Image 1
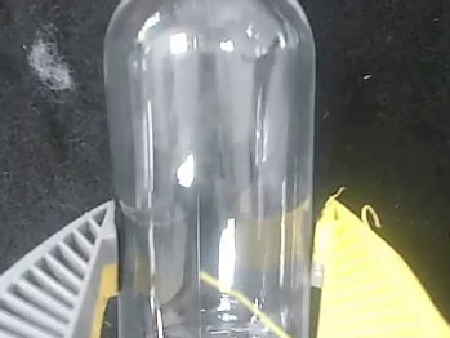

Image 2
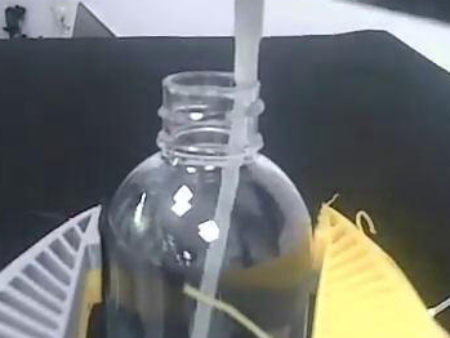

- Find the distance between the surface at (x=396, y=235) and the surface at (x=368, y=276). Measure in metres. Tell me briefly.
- Just about 0.351 m.
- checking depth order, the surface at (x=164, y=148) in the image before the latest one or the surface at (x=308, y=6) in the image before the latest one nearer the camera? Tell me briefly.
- The surface at (x=164, y=148) in the image before the latest one.
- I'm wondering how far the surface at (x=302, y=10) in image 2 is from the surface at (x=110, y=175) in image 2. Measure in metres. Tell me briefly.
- Straight line: 0.582 m.
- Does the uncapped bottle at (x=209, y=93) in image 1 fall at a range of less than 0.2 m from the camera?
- yes
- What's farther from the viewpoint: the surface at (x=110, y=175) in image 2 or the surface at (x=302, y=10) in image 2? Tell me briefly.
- the surface at (x=302, y=10) in image 2
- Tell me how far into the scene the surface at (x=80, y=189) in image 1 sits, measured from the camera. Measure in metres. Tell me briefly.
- I'd say 0.148 m.
